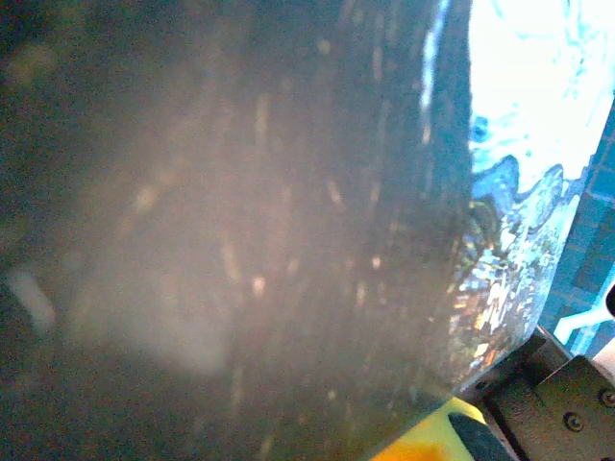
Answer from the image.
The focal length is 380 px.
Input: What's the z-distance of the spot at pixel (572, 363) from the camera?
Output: Roughly 0.140 m.
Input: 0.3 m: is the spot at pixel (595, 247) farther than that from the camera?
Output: Yes.
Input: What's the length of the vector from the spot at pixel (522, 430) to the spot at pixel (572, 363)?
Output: Roughly 0.033 m.
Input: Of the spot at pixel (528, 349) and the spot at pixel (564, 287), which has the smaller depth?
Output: The spot at pixel (528, 349).
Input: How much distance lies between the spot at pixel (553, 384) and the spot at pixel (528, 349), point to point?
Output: Roughly 0.015 m.
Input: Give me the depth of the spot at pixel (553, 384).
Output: Roughly 0.143 m.
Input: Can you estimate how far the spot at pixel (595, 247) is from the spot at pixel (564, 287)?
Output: Roughly 0.069 m.
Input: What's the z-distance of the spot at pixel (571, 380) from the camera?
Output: Roughly 0.138 m.
